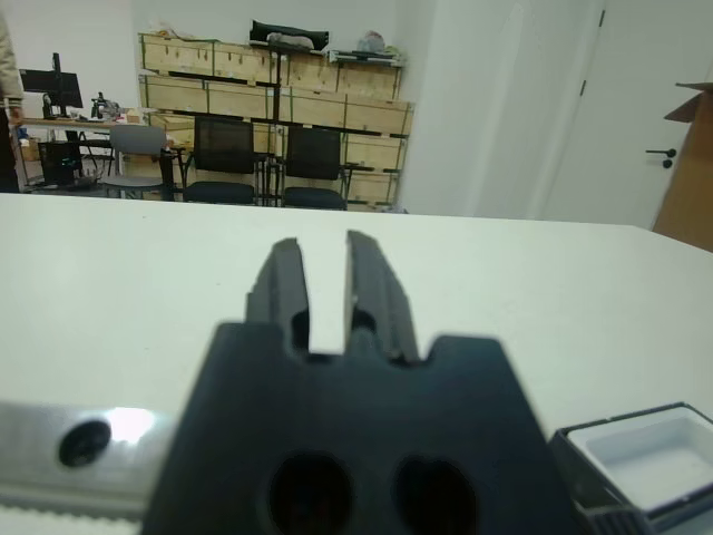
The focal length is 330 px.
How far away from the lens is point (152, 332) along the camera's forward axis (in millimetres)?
258

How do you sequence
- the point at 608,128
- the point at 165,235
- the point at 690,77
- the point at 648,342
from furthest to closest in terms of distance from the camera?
the point at 608,128 → the point at 690,77 → the point at 165,235 → the point at 648,342

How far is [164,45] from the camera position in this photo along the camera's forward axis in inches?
110.58

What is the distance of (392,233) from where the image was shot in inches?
21.73

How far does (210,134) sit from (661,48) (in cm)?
338.6

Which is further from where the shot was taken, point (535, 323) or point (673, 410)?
point (535, 323)

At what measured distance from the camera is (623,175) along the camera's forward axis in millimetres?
2506

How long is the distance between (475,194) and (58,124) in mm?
3719

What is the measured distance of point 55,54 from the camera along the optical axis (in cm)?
283.7

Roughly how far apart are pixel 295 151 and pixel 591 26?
266.8 centimetres

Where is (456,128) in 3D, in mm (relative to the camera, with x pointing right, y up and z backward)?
(1048, 1271, -2959)

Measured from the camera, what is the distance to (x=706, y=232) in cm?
169.0

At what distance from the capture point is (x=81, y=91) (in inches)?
120.32

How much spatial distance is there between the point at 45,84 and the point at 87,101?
348 mm

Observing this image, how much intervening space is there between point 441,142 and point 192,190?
7.156 ft

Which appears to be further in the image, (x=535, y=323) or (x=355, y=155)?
(x=355, y=155)

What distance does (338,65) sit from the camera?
121.68 inches

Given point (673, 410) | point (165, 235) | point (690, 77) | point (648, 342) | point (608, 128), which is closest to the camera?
point (673, 410)

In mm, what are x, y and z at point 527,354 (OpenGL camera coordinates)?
(160, -73, -280)

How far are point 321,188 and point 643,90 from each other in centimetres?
258.8

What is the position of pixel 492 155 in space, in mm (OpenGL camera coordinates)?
(1407, 1051, -3019)

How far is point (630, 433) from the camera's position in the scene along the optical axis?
174 mm
